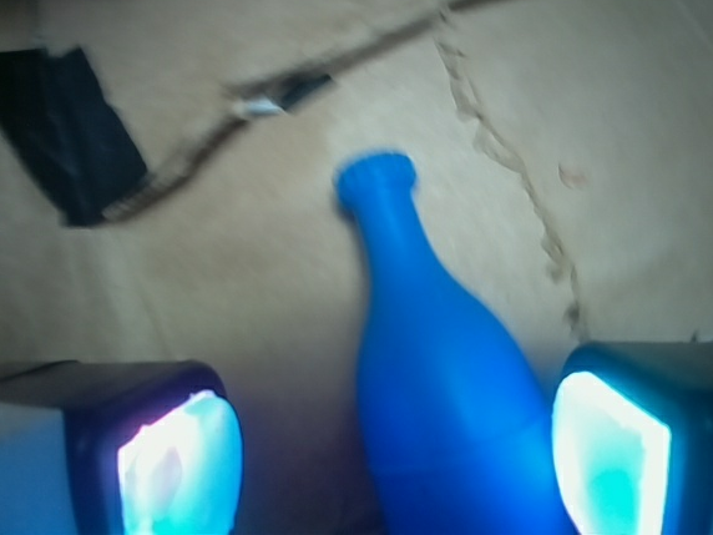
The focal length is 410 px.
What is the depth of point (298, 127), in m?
0.099
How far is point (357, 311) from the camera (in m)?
0.094
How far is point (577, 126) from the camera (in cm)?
9.6
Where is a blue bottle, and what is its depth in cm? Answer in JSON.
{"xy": [453, 409], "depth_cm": 6.7}
